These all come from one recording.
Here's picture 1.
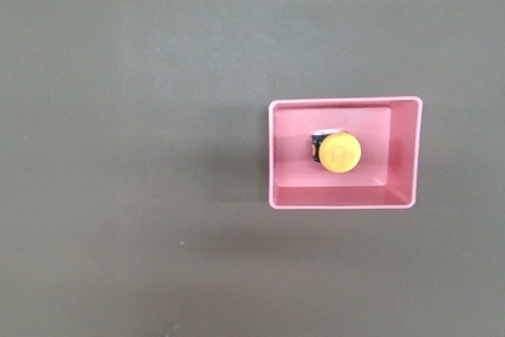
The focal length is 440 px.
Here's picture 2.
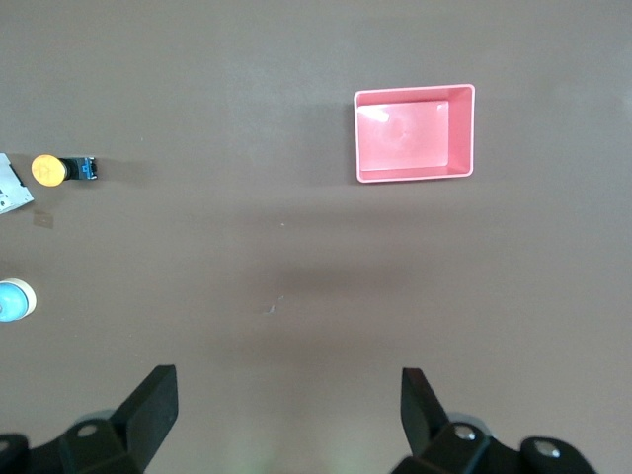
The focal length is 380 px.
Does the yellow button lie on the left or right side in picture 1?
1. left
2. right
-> 2
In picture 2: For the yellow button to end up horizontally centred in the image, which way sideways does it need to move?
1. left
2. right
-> 2
